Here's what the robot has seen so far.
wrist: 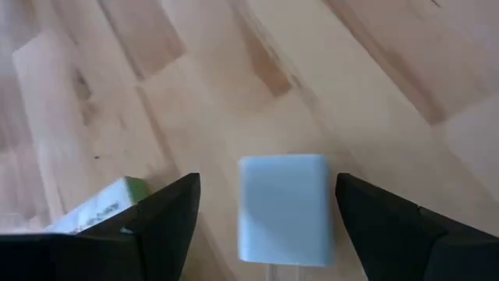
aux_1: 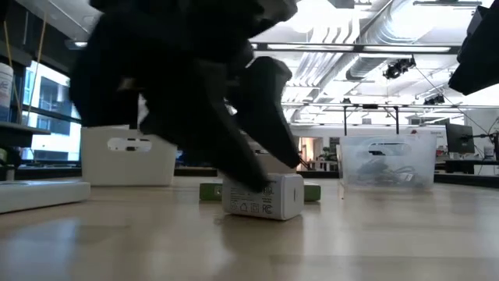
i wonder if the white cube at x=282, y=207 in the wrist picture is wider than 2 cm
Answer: Yes
